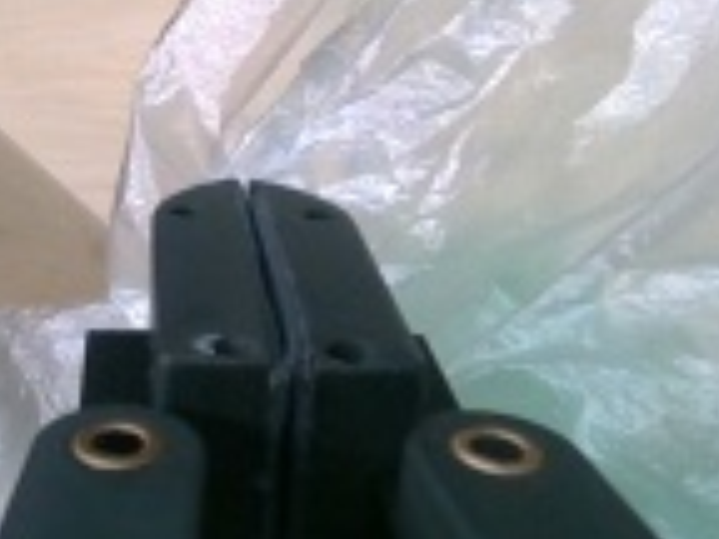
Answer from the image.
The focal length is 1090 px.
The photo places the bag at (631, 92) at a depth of 17 centimetres.
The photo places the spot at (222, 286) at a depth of 9 centimetres.
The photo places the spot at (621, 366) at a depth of 16 centimetres.
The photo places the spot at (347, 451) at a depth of 8 centimetres.
